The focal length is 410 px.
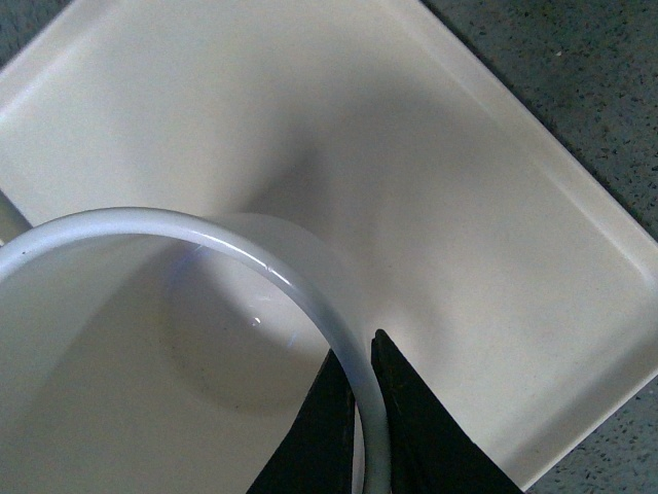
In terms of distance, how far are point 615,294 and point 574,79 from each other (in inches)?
3.93

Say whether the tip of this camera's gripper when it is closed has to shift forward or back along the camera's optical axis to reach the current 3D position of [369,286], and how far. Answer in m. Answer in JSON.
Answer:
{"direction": "forward", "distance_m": 0.086}

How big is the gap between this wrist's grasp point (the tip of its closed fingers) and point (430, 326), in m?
0.094

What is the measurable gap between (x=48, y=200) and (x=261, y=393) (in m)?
0.137

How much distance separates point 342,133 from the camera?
7.47 inches

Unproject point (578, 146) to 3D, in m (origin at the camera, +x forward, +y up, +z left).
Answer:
(0.185, 0.048, -0.113)

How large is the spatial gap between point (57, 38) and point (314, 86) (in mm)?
127

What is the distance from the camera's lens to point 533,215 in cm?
18.5

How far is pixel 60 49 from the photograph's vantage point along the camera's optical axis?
0.196 m

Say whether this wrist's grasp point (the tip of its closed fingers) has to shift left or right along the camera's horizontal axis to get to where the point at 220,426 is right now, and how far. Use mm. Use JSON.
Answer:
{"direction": "left", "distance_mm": 50}

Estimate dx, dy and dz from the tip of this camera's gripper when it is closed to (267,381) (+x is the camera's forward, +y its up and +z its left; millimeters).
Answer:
(76, -33, 34)

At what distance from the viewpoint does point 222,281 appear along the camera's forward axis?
175mm

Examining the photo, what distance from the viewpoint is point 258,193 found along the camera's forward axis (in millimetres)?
190

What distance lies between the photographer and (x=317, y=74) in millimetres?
191

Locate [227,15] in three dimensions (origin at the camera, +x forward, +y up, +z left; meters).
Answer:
(0.194, 0.113, 0.049)

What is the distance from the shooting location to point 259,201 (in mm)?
190

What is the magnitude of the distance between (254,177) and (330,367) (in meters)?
0.128

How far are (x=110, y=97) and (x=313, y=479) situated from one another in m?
0.202

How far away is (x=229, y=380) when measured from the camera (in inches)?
6.83

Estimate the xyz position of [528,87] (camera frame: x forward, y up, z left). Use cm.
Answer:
(18.7, 7.6, -9.2)

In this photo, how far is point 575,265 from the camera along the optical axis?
184mm

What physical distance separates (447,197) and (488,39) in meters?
0.076
